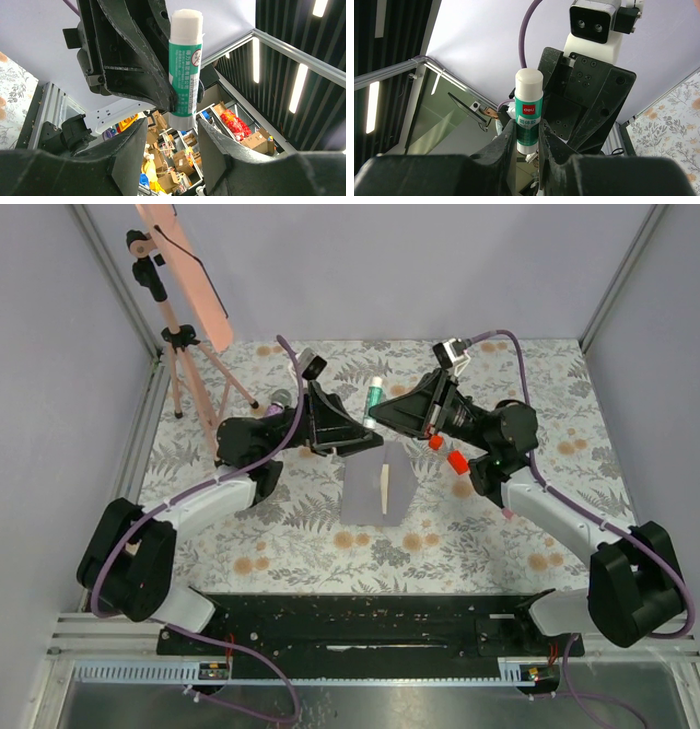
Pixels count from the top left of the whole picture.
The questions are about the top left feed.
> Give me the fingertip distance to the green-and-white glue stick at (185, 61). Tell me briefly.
Measured from the fingertips, the green-and-white glue stick at (185, 61) is 6.4 cm away.
